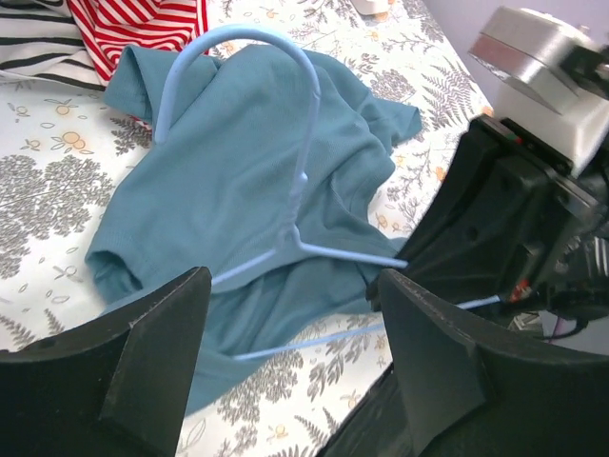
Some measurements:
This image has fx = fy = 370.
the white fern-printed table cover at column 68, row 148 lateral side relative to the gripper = left
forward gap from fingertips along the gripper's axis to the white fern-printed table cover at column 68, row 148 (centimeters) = 15
